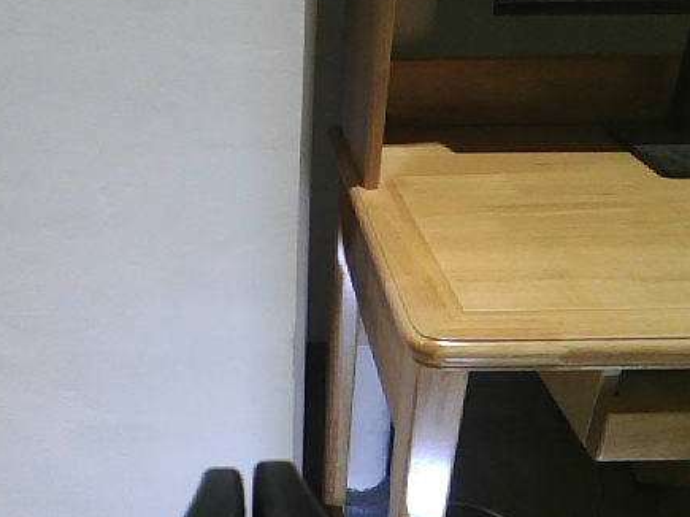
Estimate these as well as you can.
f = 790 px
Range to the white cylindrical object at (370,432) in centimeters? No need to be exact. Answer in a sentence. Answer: From the viewpoint of this photo, the white cylindrical object at (370,432) is 124 cm away.
